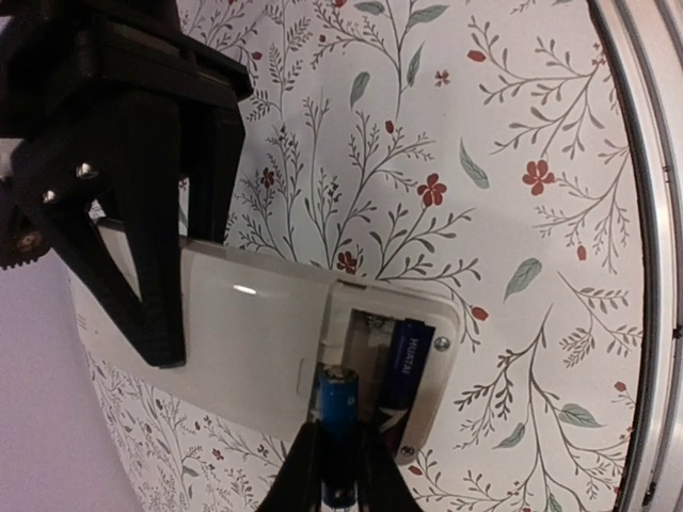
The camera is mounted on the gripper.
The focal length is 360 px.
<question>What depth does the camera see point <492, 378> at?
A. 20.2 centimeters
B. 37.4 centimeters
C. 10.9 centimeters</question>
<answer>A</answer>
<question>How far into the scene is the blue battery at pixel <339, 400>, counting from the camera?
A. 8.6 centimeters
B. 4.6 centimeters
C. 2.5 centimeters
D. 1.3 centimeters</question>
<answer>A</answer>
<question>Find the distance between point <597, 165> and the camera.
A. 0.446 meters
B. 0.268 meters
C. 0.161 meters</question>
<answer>C</answer>
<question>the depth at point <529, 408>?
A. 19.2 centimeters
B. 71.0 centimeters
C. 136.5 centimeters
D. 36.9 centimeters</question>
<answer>A</answer>
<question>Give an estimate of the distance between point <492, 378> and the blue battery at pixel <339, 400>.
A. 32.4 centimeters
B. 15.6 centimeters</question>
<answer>B</answer>
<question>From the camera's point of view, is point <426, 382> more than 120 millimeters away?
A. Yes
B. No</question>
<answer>B</answer>
